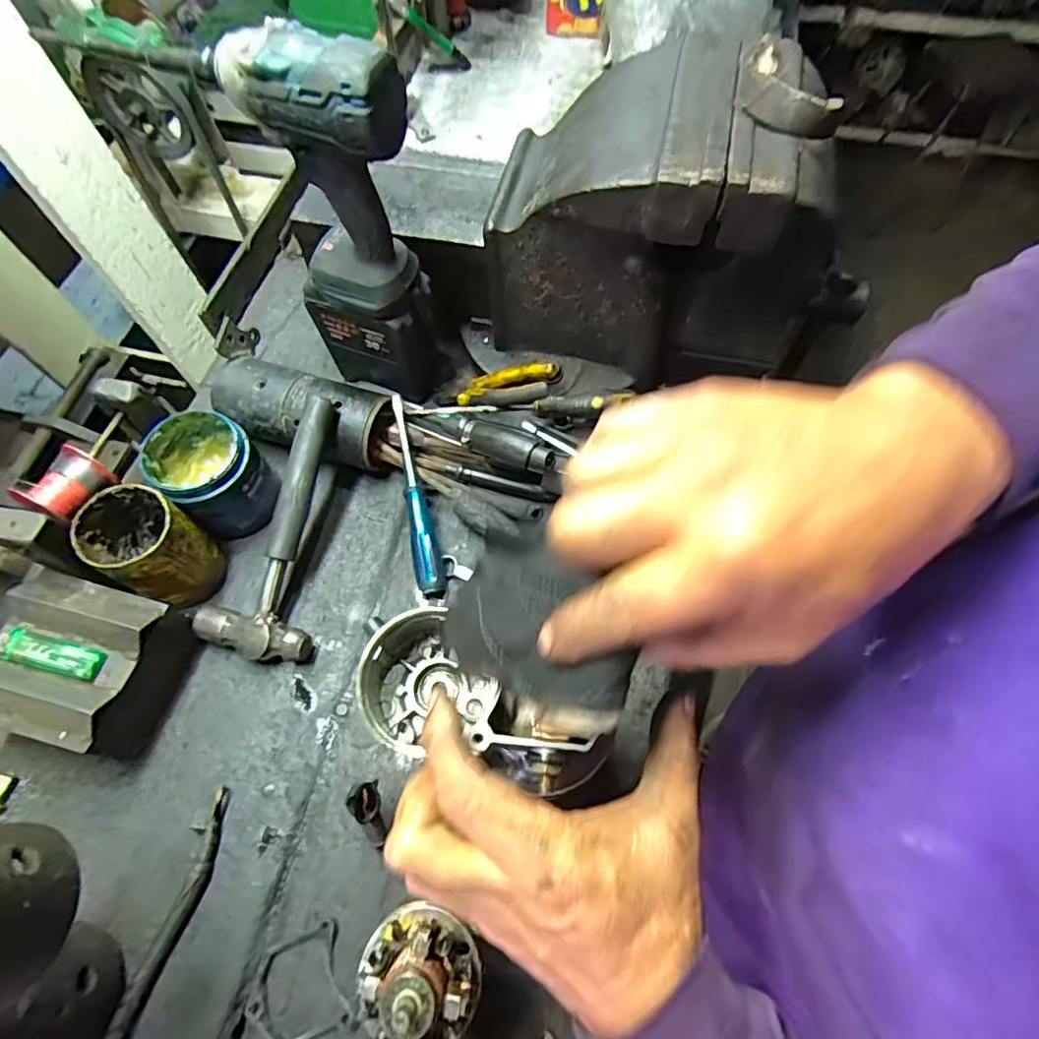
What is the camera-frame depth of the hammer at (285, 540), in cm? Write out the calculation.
Edge pixels: (312, 395), (289, 663)
Actual size parallel to the image plane ~ 25.0 cm
Size in the image = sqrt((312 - 289)**2 + (663 - 395)**2) = 269 px
Focal length ~ 550 px
Distance = focal length * actual size / size in the image = 550 * 25.0 / 269 = 51.1 cm
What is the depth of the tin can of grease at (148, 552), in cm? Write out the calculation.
Edge pixels: (84, 504), (217, 593)
Actual size parallel to the image plane ~ 14.2 cm
Size in the image = sqrt((217 - 84)**2 + (593 - 504)**2) = 160 px
Distance = focal length * actual size / size in the image = 550 * 14.2 / 160 = 48.8 cm
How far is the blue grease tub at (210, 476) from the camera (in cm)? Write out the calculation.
Edge pixels: (151, 429), (270, 521)
Actual size parallel to the image plane ~ 14.6 cm
Size in the image = sqrt((270 - 151)**2 + (521 - 429)**2) = 150 px
Distance = focal length * actual size / size in the image = 550 * 14.6 / 150 = 53.5 cm
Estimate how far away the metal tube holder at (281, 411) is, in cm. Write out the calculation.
Edge pixels: (211, 380), (381, 428)
Actual size parallel to the image plane ~ 18.6 cm
Size in the image = sqrt((381 - 211)**2 + (428 - 380)**2) = 177 px
Distance = focal length * actual size / size in the image = 550 * 18.6 / 177 = 57.8 cm
